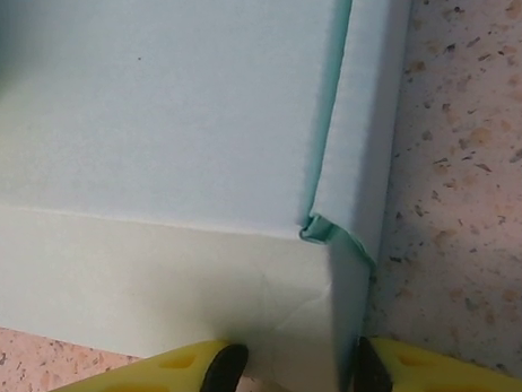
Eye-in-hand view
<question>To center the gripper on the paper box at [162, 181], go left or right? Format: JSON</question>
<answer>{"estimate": "left"}</answer>
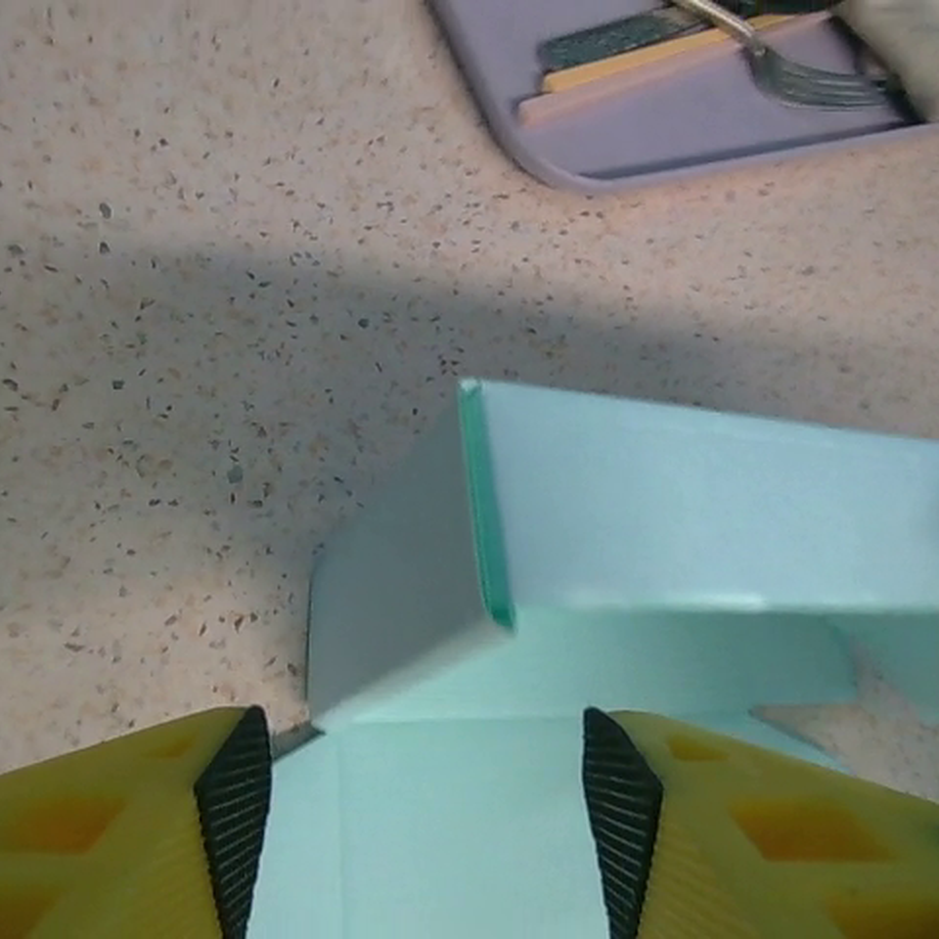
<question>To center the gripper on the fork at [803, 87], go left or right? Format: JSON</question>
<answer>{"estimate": "right"}</answer>
